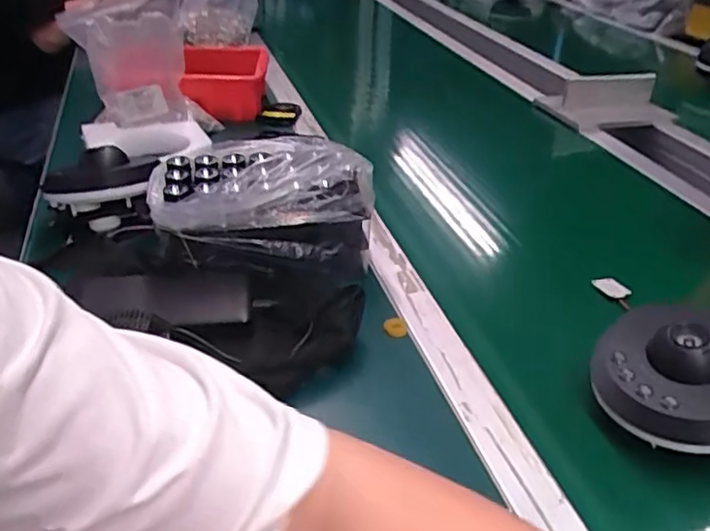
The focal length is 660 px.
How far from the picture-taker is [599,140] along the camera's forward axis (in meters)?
1.063

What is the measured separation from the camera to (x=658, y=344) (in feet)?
1.602

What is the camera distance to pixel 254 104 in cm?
104.8

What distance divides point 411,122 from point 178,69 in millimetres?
1248

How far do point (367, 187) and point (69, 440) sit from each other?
458mm

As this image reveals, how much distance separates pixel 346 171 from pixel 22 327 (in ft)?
1.376

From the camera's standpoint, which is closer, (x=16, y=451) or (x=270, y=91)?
(x=16, y=451)

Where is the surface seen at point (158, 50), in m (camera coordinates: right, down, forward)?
(-0.284, -0.311, 0.952)

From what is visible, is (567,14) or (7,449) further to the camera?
(567,14)

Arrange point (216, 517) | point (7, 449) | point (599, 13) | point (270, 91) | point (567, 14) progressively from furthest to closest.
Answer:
1. point (567, 14)
2. point (599, 13)
3. point (270, 91)
4. point (216, 517)
5. point (7, 449)

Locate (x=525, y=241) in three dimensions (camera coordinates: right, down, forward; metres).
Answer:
(0.296, -0.041, 1.144)

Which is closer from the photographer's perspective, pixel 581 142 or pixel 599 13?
pixel 581 142

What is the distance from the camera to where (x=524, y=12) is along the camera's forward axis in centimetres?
200.7

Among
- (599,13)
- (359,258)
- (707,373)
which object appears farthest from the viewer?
(599,13)

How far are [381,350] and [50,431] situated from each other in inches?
14.31

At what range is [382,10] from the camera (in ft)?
6.487

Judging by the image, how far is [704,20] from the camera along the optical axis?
5.073 ft

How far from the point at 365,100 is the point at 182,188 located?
6.576 feet

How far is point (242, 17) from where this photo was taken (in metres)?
1.209

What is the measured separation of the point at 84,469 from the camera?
23.6 cm

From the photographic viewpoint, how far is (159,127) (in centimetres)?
90.8

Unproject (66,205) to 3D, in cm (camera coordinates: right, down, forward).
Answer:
(-30.3, -6.3, 69.2)

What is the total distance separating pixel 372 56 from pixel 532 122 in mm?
1131
